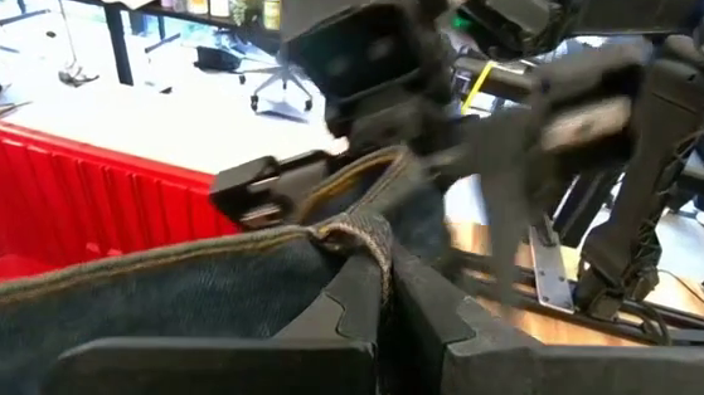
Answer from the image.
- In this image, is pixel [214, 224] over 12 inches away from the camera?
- Yep.
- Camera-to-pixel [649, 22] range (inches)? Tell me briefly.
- Roughly 11.6 inches.
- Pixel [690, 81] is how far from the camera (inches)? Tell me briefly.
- Approximately 13.3 inches.
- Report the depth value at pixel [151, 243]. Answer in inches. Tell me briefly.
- Looks like 18.5 inches.
